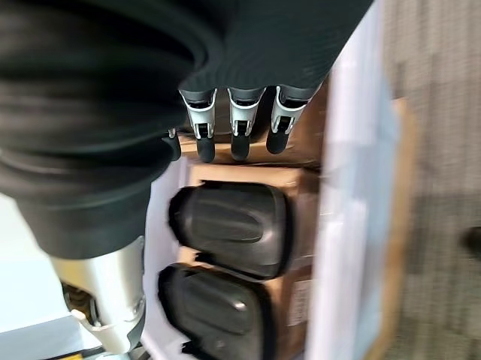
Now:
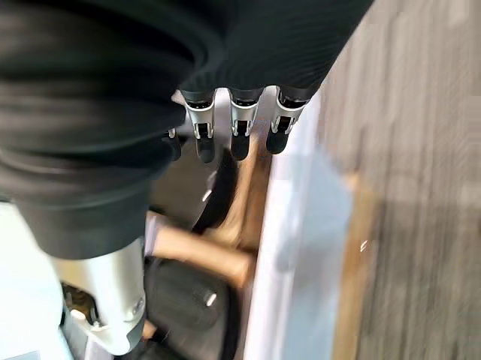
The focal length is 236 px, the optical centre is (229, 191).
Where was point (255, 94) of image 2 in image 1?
on the gripper
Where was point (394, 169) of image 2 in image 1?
[436, 105]
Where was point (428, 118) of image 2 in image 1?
[472, 46]
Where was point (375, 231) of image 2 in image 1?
[415, 174]
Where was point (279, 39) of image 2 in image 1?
on the gripper
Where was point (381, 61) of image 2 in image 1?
out of view
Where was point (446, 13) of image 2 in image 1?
out of view
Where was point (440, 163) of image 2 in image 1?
out of view
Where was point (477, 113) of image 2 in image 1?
out of view
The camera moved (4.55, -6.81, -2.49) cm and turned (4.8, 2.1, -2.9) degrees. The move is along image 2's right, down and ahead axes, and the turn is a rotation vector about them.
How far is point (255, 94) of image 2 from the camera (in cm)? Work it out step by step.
In image 1: it moves with the camera, so can't triangulate
Depth by eye ≈ 12.8 cm
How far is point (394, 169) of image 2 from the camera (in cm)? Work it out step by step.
In image 1: (436, 105)
Lens distortion: small
With the camera's turn undone = (436, 105) rotated by (-4.8, -2.1, 2.9) degrees = (420, 139)
Disparity in y = 139 − 169 = -30 px
Pixels from centre = 139 − 191 = -52 px
Depth = (focal length × move down − pixels from centre × move ahead) ÷ disparity = (236 × (-6.81) − (-52) × (-2.49)) ÷ (-30) = (-1607.16 − 129.48) ÷ (-30) = -1736.64 ÷ (-30) = 57.9 cm
